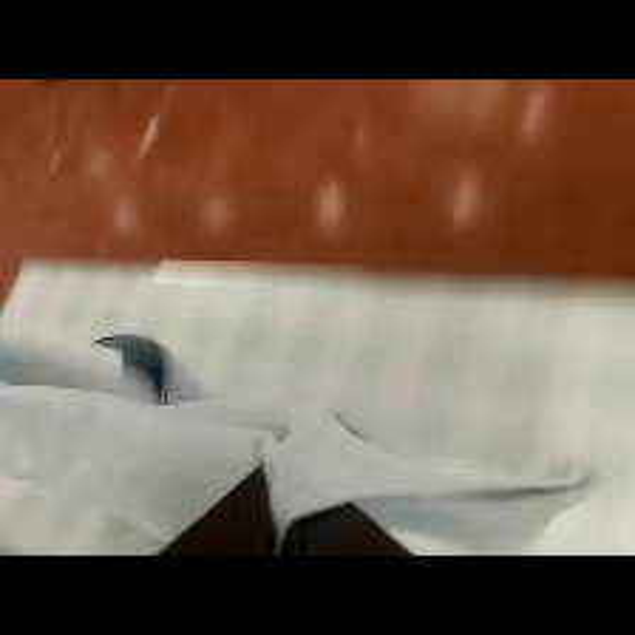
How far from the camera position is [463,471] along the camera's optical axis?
55.5 centimetres

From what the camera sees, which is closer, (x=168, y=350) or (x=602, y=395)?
(x=602, y=395)

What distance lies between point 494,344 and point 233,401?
273 millimetres

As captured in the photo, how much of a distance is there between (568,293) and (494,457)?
0.161 m

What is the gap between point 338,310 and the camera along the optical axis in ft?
2.231

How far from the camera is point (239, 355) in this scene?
71.9cm

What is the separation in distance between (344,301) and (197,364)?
0.186 metres

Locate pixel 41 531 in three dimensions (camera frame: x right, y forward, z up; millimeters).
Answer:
(-266, 737, -203)

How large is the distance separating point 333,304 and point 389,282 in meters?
0.063

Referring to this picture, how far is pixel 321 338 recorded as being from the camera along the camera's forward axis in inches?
26.66

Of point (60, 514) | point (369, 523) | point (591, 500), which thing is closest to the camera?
point (369, 523)

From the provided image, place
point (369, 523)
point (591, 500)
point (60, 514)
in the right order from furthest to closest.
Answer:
point (60, 514) > point (591, 500) > point (369, 523)

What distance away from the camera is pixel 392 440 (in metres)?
0.599

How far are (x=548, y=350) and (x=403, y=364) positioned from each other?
12.9 centimetres

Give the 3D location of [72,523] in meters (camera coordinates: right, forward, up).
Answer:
(-0.226, 0.724, -0.190)

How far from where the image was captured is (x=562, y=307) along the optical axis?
0.570 meters

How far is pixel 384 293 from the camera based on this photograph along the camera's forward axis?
0.662m

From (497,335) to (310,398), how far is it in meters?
0.190

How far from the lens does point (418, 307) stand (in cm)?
63.8

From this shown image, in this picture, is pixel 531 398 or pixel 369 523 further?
pixel 531 398

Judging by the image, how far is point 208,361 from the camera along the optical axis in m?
0.736

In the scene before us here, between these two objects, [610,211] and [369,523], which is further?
[610,211]

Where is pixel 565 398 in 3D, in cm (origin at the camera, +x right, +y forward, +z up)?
(24.4, 54.7, -3.8)
